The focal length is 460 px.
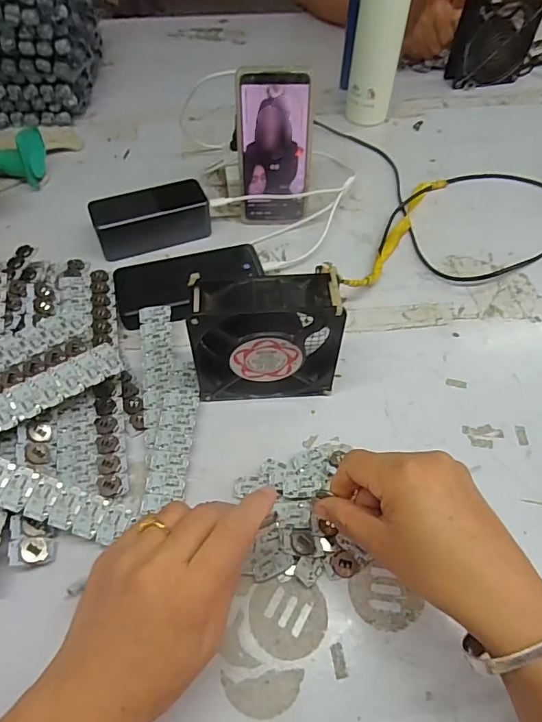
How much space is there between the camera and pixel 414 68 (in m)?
0.836

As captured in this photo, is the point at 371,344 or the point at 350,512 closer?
the point at 350,512

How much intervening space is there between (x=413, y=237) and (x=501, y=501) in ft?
1.065

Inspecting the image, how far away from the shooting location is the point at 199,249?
55.4cm

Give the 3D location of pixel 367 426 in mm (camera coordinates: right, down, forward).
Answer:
(87, 59, 418)

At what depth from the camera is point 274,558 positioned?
0.338 metres

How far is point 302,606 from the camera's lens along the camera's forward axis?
0.329 meters

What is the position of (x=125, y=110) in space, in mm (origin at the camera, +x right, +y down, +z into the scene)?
(-232, -400, 739)

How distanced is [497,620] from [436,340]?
0.960ft

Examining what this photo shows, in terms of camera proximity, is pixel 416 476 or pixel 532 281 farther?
pixel 532 281

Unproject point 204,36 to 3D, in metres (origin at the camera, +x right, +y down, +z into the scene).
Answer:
(-0.130, -0.635, 0.906)

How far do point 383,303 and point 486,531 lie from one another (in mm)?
299

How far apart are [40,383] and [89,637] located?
0.206 m

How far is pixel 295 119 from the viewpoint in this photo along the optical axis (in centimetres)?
50.4

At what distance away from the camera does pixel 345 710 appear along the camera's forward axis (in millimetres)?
294

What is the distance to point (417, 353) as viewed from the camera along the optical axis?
464 millimetres

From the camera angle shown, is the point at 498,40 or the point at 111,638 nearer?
the point at 111,638

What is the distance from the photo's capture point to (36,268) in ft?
1.585

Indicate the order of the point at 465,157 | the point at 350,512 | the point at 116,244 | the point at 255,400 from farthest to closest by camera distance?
1. the point at 465,157
2. the point at 116,244
3. the point at 255,400
4. the point at 350,512

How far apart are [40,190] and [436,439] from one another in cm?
57.8

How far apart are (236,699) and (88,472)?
196 mm

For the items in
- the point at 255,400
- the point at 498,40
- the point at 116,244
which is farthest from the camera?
the point at 498,40

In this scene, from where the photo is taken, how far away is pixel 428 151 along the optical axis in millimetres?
686
